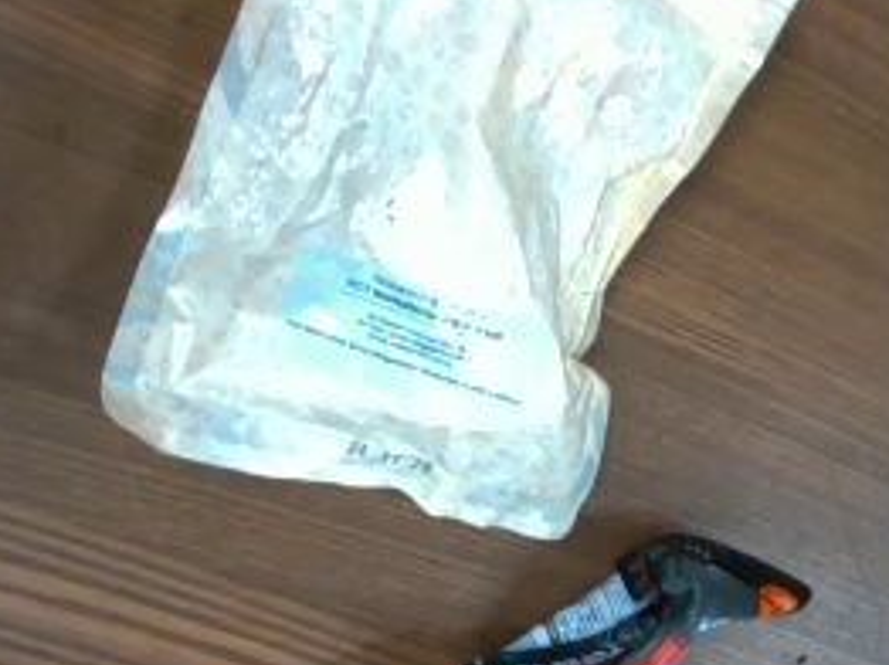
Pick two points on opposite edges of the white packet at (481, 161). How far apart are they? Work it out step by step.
Real span ≈ 13.4 cm
Edges: (220, 65), (647, 222)
Span in the image = √((647 - 220)² + (222 - 65)²) = 455 px
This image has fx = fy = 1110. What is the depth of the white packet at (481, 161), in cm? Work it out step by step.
Depth = focal length × real span / span in the image = 1110 × 13.4 / 455 = 32.7 cm
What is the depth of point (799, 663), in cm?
40.5
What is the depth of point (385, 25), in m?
0.32
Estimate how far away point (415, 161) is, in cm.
31.4
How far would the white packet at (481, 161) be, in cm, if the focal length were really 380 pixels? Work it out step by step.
Depth = focal length × real span / span in the image = 380 × 13.4 / 455 = 11.2 cm
